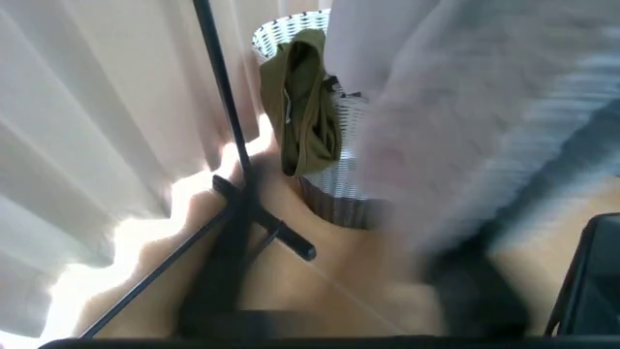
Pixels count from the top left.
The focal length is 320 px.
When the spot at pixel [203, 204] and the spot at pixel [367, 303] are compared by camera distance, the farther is the spot at pixel [203, 204].
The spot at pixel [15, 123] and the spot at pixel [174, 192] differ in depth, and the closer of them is the spot at pixel [15, 123].
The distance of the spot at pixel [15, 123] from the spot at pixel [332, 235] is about 69.1 cm.
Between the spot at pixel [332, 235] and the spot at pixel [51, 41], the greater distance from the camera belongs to the spot at pixel [332, 235].
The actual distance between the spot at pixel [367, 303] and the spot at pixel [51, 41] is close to 80.6 cm.
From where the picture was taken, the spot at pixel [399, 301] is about 76.9 cm away.
